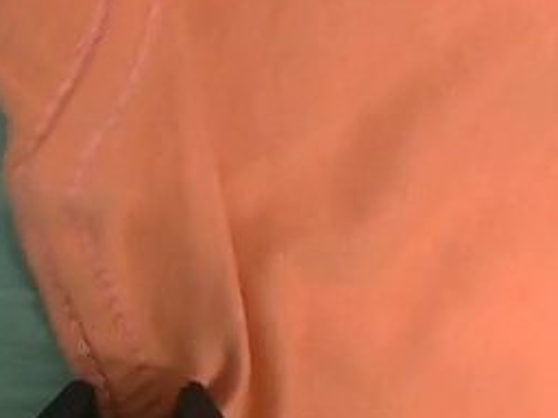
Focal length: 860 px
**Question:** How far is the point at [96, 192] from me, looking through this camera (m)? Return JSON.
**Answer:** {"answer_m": 0.13}

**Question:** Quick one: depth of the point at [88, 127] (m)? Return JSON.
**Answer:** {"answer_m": 0.13}

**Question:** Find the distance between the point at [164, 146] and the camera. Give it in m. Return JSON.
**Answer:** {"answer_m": 0.13}

